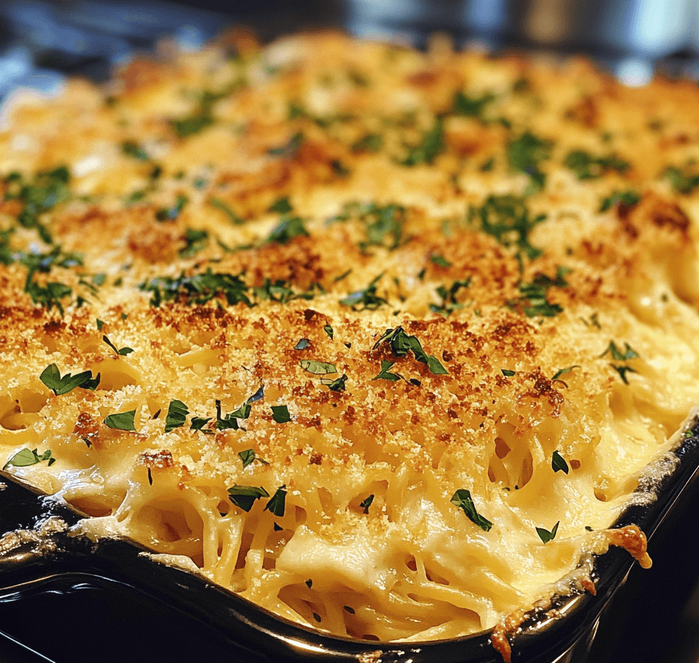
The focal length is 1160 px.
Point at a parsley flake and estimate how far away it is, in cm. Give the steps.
Location: (409, 345)
Edge pixels: (383, 333), (448, 372)
Apparent size = √((448 − 383)² + (372 − 333)²) = 76 px
Real size ≈ 2.0 cm
Distance = focal length × real size ÷ apparent size = 1160 × 2.0 ÷ 76 = 30.5 cm
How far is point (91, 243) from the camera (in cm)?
37.4
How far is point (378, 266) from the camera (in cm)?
36.4
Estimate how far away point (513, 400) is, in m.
0.298
